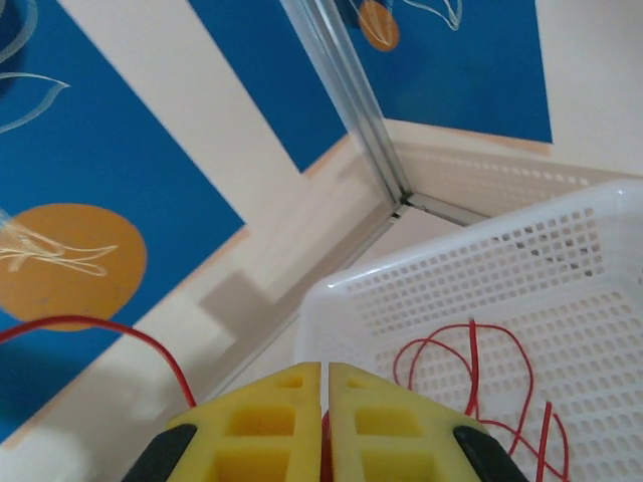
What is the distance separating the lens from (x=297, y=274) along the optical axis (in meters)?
0.64

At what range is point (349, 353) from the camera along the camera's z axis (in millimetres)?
437

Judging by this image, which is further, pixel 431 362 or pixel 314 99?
pixel 314 99

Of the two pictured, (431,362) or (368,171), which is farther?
(368,171)

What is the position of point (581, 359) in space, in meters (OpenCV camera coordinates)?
(0.237, 0.108, 0.355)

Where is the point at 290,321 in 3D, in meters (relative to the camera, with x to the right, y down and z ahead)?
(-0.042, 0.118, 0.578)

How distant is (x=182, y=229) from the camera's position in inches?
20.13

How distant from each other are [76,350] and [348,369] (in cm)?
52.1

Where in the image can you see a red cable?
(151,341)

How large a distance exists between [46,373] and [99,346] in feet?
0.21

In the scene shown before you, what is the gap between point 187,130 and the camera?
472 millimetres

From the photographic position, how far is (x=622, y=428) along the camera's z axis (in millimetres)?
309

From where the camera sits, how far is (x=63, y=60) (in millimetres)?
387

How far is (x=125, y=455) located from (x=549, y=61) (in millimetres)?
717

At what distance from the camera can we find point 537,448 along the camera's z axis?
326 mm

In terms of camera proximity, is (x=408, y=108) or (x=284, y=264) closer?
(x=408, y=108)

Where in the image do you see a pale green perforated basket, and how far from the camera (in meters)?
(563, 261), 0.388 meters

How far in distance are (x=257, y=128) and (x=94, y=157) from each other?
0.20 m

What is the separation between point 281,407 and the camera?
71 mm
